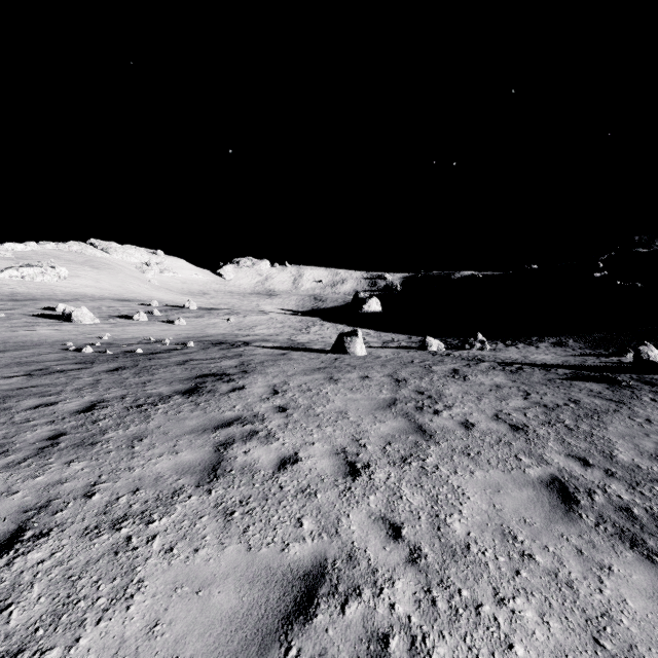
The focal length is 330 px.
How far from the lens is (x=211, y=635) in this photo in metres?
2.62

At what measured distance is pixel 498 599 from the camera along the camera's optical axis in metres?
3.14

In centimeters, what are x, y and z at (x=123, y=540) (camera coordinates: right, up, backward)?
(-219, -225, -351)

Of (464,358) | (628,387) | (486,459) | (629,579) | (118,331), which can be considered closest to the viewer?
(629,579)

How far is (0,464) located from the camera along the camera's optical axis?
480 cm

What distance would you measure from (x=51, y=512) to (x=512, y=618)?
500cm

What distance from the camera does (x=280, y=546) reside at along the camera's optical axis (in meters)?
3.57

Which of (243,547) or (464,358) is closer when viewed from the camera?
(243,547)

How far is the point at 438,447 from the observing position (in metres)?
6.09

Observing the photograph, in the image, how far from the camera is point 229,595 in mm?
2971

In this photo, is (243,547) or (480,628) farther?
(243,547)

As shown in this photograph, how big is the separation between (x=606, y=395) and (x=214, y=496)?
10788mm

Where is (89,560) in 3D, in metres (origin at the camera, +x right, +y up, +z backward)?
(-2.34, -2.27, -3.23)

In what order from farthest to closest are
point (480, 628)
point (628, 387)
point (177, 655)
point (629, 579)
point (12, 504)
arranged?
1. point (628, 387)
2. point (12, 504)
3. point (629, 579)
4. point (480, 628)
5. point (177, 655)

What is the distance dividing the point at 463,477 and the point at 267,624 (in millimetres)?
3545

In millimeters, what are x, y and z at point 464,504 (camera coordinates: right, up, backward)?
(1857, -2408, -4520)

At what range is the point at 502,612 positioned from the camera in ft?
9.91

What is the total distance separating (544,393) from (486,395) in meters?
1.92

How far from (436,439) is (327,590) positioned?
3.97 m

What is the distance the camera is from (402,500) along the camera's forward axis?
4.52 metres

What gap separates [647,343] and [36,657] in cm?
1847

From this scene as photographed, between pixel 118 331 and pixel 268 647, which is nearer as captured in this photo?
pixel 268 647

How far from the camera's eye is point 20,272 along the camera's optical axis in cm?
5175
